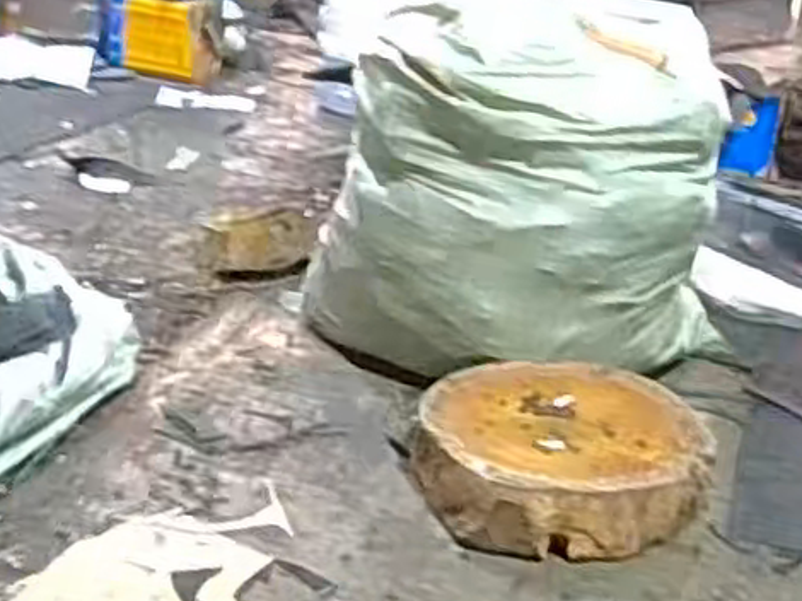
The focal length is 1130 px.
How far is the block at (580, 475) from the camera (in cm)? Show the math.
Edges: (409, 453), (715, 465)
True span ≈ 39.3 cm
Span in the image = √((715 − 409)² + (465 − 453)²) = 306 px
Distance = focal length × true span ÷ span in the image = 1130 × 39.3 ÷ 306 = 145.1 cm
